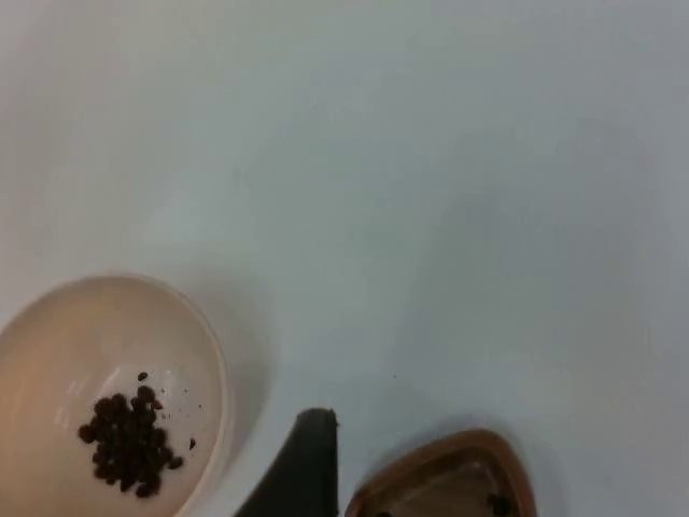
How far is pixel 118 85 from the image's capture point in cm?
48.8

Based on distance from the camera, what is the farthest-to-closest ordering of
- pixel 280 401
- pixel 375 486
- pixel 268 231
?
1. pixel 268 231
2. pixel 280 401
3. pixel 375 486

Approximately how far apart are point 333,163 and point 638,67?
0.651 ft

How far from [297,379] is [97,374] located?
12.3 centimetres

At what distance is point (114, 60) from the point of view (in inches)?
19.57

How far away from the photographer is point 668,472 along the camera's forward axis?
33.2cm

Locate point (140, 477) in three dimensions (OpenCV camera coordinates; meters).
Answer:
(-0.115, 0.114, 0.377)

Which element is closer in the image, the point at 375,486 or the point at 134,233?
the point at 375,486

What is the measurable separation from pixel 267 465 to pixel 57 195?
0.808 feet

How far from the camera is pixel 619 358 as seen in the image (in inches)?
13.98

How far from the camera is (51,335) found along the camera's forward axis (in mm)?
371

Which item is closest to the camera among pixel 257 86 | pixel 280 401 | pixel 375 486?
pixel 375 486

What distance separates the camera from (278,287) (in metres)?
0.409

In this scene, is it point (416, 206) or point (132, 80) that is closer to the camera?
point (416, 206)

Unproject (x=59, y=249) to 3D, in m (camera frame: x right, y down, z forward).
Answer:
(-0.193, -0.019, 0.450)

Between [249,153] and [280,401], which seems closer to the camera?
[280,401]

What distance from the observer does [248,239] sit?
0.424 metres

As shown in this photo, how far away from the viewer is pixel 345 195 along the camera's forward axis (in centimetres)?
42.1

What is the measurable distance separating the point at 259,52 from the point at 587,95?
0.739ft

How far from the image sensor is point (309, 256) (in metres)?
0.411

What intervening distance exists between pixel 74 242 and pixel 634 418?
0.363 meters

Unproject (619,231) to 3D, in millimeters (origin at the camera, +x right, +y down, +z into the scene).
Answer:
(158, -26, 378)

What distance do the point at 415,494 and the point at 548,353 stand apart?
106mm
